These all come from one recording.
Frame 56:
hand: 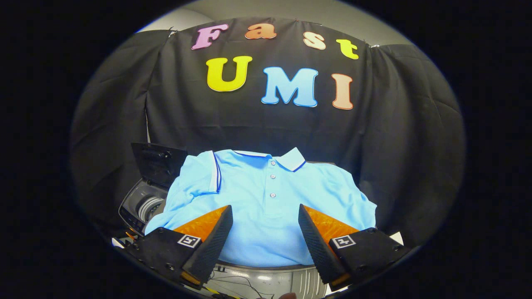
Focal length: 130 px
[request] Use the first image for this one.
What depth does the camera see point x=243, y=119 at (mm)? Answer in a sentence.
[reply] Along the camera's viewing axis, point x=243, y=119 is 833 mm out.
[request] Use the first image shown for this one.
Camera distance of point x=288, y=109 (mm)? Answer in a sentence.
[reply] Point x=288, y=109 is at a depth of 803 mm.
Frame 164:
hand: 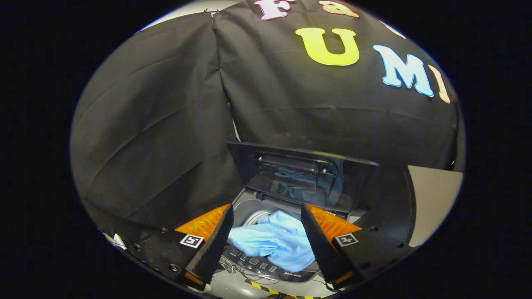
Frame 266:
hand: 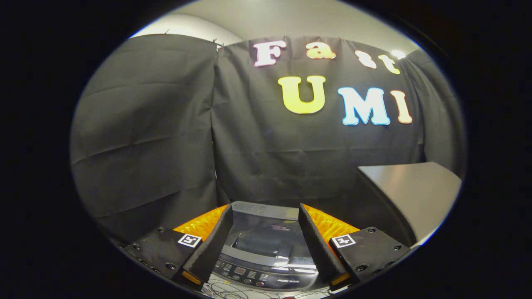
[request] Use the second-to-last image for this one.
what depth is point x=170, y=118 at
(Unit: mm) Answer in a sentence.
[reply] From where the picture was taken, point x=170, y=118 is about 454 mm away.
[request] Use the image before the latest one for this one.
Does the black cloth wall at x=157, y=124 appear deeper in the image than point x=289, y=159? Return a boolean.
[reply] True
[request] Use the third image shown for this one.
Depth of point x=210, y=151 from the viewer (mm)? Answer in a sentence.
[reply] In camera coordinates, point x=210, y=151 has a depth of 772 mm.
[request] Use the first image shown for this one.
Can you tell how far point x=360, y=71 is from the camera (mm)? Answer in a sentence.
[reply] The depth of point x=360, y=71 is 605 mm.
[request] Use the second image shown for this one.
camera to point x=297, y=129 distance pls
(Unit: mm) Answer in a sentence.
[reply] Point x=297, y=129 is at a depth of 644 mm.
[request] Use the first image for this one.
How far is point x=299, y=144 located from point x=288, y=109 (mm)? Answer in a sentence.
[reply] The actual distance between point x=299, y=144 and point x=288, y=109 is close to 281 mm.
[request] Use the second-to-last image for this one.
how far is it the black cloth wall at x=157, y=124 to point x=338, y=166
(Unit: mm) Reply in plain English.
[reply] Straight-line distance, the black cloth wall at x=157, y=124 to point x=338, y=166: 665 mm.
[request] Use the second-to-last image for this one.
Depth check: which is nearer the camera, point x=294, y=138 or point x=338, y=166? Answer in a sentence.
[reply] Weighing point x=294, y=138 against point x=338, y=166 for camera distance, the nearer is point x=338, y=166.
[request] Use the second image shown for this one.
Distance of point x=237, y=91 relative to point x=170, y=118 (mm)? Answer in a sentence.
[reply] From point x=170, y=118 to point x=237, y=91 it is 368 mm.
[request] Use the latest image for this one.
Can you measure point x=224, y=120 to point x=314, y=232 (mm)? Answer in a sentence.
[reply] Measured in 3D, the distance from point x=224, y=120 to point x=314, y=232 is 800 mm.
